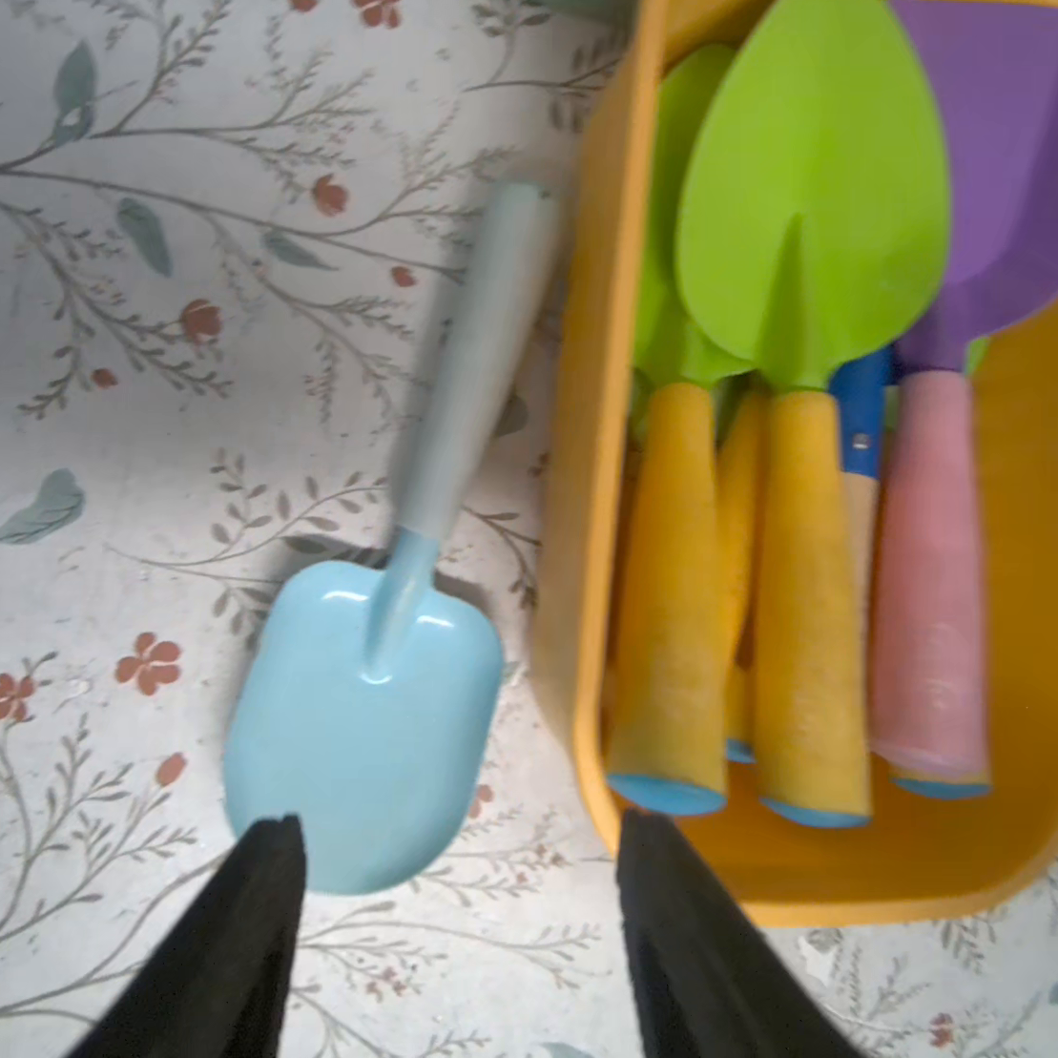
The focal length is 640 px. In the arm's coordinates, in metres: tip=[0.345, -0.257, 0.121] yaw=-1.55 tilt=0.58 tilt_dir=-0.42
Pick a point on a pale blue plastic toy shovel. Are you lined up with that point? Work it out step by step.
Pale blue plastic toy shovel: at (361, 721)
Going straight down, the gripper lands at: (361, 678)
Gap right in the picture ~ 0.000 m
Gap up in the picture ~ -0.012 m
Picture right, in the arm's axes = (cos(yaw), sin(yaw)) = (cos(-1.55), sin(-1.55)) = (0.021, -1.000)
Picture up, in the arm's axes = (-sin(yaw), cos(yaw)) = (1.000, 0.021)
Move = gap right * picture right + gap up * picture up = 0.000 * (0.021, -1.000) + (-0.012) * (1.000, 0.021) = (-0.012, 0.000) m
Target = tip + move = (0.345, -0.257) + (-0.012, 0.000) = (0.333, -0.257) m
Length of the move = sqrt((-0.012)**2 + 0.000**2) = 0.012 m
Lined up (within 0.02 m)? 0.012 < 0.02, so yes
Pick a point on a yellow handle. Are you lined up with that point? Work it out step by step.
Yellow handle: at (806, 607)
Going straight down, the gripper lands at: (361, 678)
Gap right in the picture ~ 0.106 m
Gap up in the picture ~ 0.023 m
Picture right, in the arm's axes = (cos(yaw), sin(yaw)) = (cos(-1.55), sin(-1.55)) = (0.021, -1.000)
Picture up, in the arm's axes = (-sin(yaw), cos(yaw)) = (1.000, 0.021)
Move = gap right * picture right + gap up * picture up = 0.106 * (0.021, -1.000) + 0.023 * (1.000, 0.021) = (0.025, -0.106) m
Target = tip + move = (0.345, -0.257) + (0.025, -0.106) = (0.370, -0.363) m
Length of the move = sqrt(0.025**2 + (-0.106)**2) = 0.109 m
Lined up (within 0.02 m)? 0.109 >= 0.02, so no
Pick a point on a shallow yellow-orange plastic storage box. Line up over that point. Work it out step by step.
Shallow yellow-orange plastic storage box: at (933, 860)
Going straight down, the gripper lands at: (361, 678)
Gap right in the picture ~ 0.154 m
Gap up in the picture ~ -0.046 m
Picture right, in the arm's axes = (cos(yaw), sin(yaw)) = (cos(-1.55), sin(-1.55)) = (0.021, -1.000)
Picture up, in the arm's axes = (-sin(yaw), cos(yaw)) = (1.000, 0.021)
Move = gap right * picture right + gap up * picture up = 0.154 * (0.021, -1.000) + (-0.046) * (1.000, 0.021) = (-0.043, -0.155) m
Target = tip + move = (0.345, -0.257) + (-0.043, -0.155) = (0.302, -0.412) m
Length of the move = sqrt((-0.043)**2 + (-0.155)**2) = 0.161 m
Already lined up (within 0.02 m)? 0.161 >= 0.02, so no
